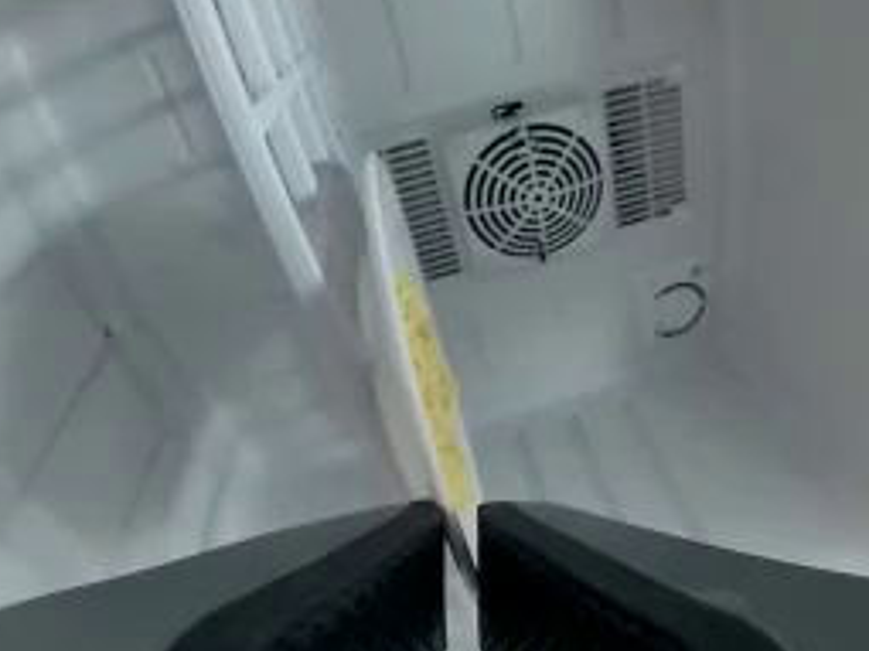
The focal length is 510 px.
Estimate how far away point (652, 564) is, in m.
0.073
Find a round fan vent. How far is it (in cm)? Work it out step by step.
Location: (529, 192)
Endpoints: (465, 190), (601, 190)
Size in the image = 601 - 465 = 136 px
Actual size: about 7.9 cm
Distance = focal length * actual size / size in the image = 510 * 7.9 / 136 = 29.6 cm
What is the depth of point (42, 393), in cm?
19.6
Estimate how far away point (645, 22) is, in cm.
25.1
